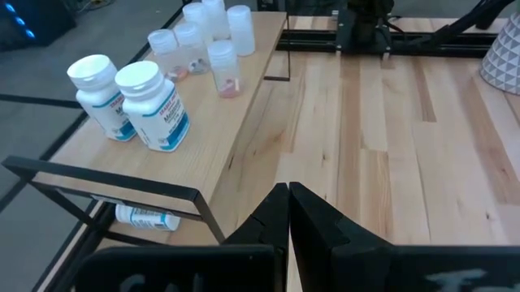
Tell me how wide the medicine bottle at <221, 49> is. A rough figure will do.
3 cm
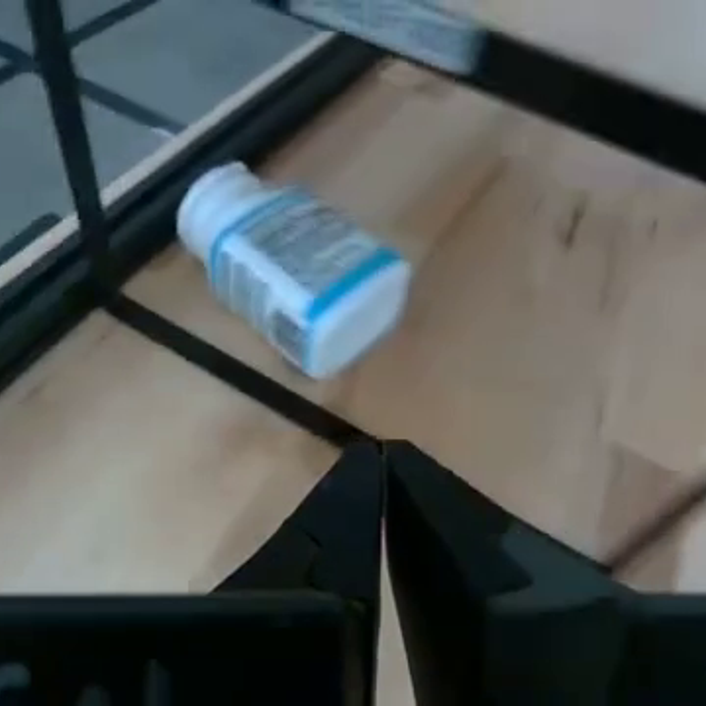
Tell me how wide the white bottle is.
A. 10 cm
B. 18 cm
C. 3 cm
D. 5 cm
D.
